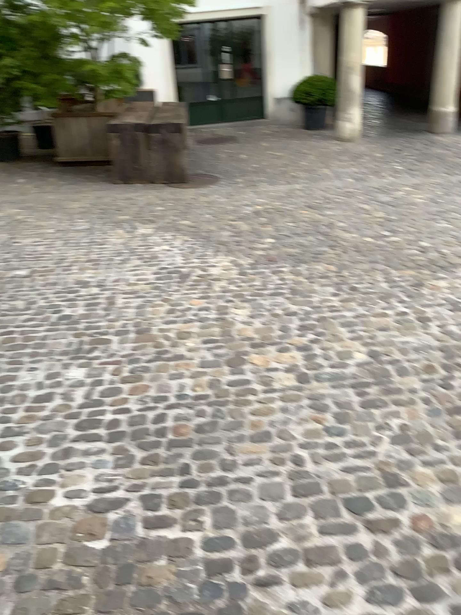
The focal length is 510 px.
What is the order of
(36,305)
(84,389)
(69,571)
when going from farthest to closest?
(36,305)
(84,389)
(69,571)

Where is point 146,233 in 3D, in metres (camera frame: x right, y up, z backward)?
(-0.79, 0.67, -4.75)

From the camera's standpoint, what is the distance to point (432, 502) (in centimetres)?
183

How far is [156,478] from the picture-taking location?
2004mm

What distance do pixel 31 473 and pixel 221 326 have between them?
4.55 feet

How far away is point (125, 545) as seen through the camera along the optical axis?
1.73m

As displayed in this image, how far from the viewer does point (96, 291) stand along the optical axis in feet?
11.9

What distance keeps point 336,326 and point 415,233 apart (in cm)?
193

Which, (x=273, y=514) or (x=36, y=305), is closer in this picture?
(x=273, y=514)

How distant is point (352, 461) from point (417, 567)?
0.48 metres

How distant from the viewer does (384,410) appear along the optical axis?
90.9 inches

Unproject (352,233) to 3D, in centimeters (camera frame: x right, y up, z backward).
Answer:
(107, 64, -452)

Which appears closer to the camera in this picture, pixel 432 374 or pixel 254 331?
pixel 432 374

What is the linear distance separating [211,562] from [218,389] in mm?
958

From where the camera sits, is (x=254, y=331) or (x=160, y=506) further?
(x=254, y=331)

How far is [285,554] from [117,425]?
3.17ft

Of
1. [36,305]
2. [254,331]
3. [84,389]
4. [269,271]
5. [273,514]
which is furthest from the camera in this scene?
[269,271]

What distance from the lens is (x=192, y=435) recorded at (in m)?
2.22

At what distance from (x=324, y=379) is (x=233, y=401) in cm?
48

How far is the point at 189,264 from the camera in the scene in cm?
399

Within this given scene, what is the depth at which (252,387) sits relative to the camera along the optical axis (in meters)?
2.52

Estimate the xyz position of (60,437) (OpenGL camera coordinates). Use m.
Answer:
(-0.75, -0.57, -2.23)

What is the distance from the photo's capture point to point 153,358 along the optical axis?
110 inches
